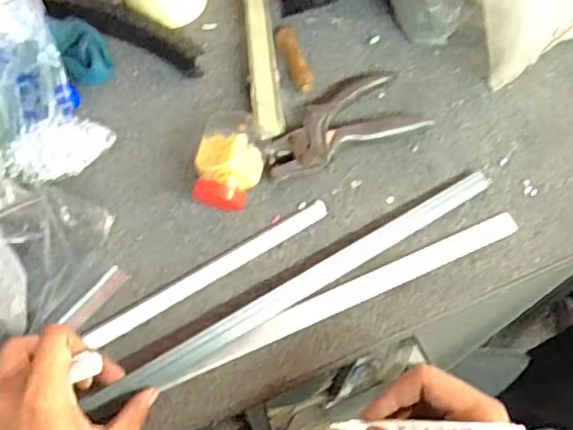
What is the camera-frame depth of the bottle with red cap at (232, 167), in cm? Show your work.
Edges: (229, 111), (228, 211)
Real span across the view ≈ 9.3 cm
Span in the image = √((229 - 228)² + (211 - 111)²) = 100 px
Focal length ≈ 580 px
Depth = focal length · real span / span in the image = 580 · 9.3 / 100 = 53.9 cm
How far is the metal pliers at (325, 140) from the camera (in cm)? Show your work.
Edges: (271, 178), (427, 118)
Real span across the view ≈ 16.6 cm
Span in the image = √((427 - 271)² + (178 - 118)²) = 167 px
Depth = focal length · real span / span in the image = 580 · 16.6 / 167 = 57.7 cm
